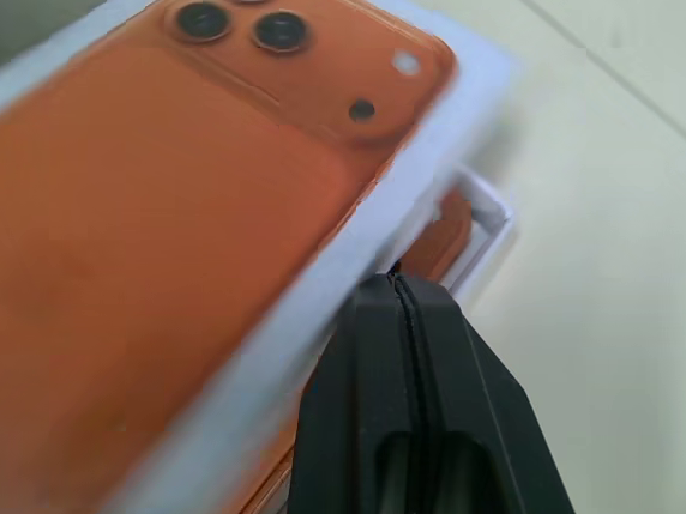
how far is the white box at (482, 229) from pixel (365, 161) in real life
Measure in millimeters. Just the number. 64
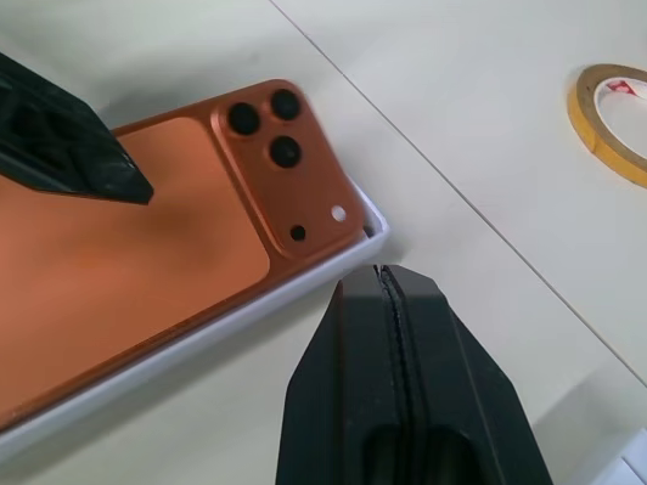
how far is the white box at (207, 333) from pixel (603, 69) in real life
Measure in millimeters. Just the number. 358
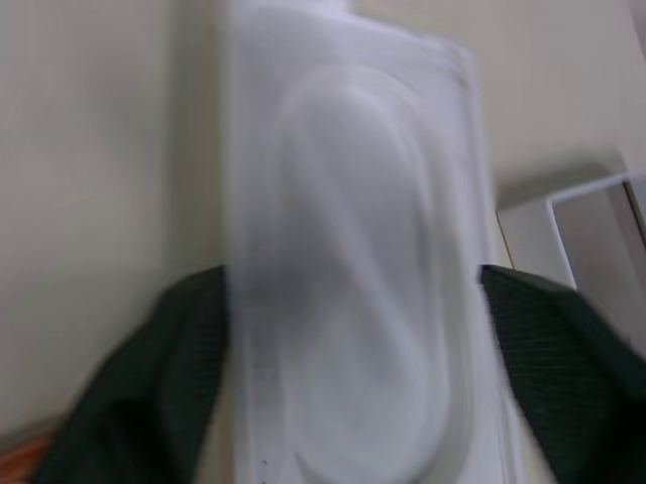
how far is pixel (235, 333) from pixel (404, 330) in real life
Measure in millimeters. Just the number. 54
